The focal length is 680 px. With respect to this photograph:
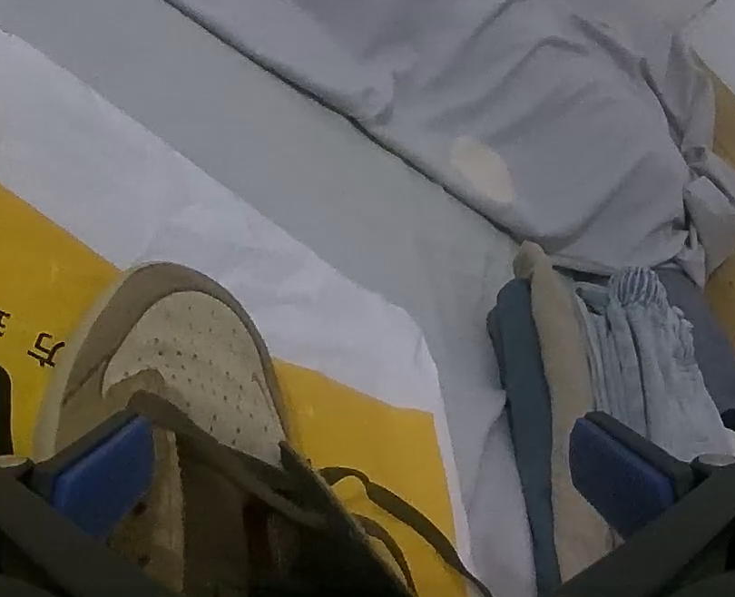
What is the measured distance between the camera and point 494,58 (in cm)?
83.6

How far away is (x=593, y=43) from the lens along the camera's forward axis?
100.6cm

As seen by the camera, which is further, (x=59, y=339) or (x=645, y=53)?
(x=645, y=53)

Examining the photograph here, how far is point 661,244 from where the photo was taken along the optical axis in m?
0.951

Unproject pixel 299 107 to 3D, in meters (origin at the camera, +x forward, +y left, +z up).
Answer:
(0.556, 0.057, 0.160)

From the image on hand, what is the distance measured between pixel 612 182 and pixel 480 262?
34.9 cm

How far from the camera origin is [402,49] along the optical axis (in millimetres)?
770

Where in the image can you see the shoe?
[181, 393]

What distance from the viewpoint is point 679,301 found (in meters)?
0.924

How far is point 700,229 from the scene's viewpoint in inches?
39.10

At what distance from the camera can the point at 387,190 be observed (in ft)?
1.955

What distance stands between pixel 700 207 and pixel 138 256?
0.941 m

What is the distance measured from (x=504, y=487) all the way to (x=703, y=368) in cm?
52.6

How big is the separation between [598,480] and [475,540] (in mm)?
282

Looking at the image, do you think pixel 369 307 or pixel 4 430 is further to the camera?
pixel 369 307

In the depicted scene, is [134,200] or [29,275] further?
[134,200]

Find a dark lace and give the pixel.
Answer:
(399, 515)

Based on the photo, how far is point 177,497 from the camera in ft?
0.508

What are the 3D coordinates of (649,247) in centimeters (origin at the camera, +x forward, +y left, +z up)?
(94.1, -41.6, 7.2)
